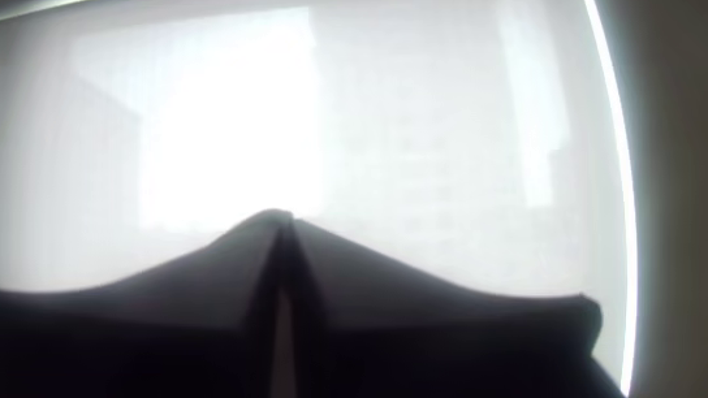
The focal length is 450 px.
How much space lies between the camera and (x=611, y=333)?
77.2 centimetres

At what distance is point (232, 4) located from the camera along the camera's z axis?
76.5 cm

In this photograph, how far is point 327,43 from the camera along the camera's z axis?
769 millimetres

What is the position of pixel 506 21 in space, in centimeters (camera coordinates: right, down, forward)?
(30.3, -32.4, 77.4)

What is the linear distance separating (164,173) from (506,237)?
62.8cm

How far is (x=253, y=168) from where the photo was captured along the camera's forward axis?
0.767 metres

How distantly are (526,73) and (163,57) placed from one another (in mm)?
693

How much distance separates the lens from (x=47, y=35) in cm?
75.8

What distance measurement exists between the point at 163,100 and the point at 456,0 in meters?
0.588

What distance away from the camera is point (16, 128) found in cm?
75.8

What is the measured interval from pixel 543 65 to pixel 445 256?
0.400m

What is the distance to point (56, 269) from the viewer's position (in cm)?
75.8

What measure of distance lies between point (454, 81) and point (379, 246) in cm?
32.0

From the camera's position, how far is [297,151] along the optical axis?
76.9 cm

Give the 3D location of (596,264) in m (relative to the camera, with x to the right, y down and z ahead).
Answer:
(0.471, 0.146, 0.774)

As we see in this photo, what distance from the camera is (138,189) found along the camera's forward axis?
76.3 centimetres

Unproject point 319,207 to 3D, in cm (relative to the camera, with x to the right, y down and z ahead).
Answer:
(-5.9, 1.5, 76.9)

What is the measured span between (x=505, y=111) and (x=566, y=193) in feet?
0.642
